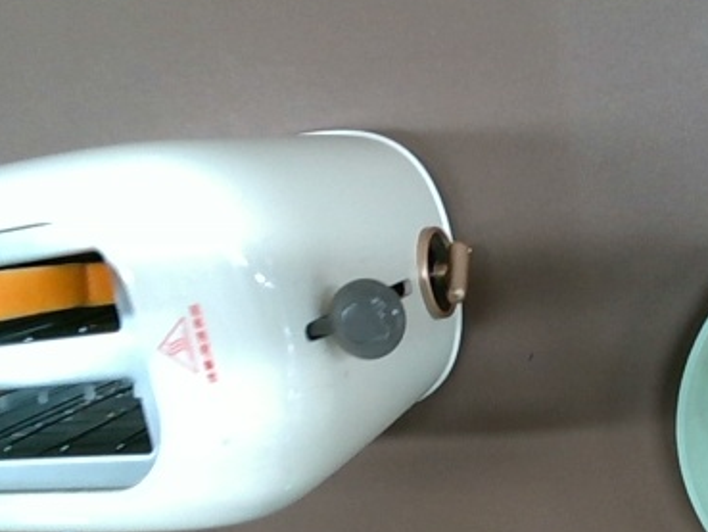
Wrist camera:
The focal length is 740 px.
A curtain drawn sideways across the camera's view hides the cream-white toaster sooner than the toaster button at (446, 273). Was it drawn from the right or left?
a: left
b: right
a
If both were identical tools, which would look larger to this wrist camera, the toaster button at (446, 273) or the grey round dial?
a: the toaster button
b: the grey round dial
b
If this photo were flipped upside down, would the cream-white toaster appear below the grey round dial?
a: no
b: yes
b
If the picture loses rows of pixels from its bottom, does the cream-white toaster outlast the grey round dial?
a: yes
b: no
a
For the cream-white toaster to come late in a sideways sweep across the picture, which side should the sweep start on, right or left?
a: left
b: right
b
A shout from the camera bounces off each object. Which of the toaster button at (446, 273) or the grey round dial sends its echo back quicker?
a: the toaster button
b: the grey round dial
b
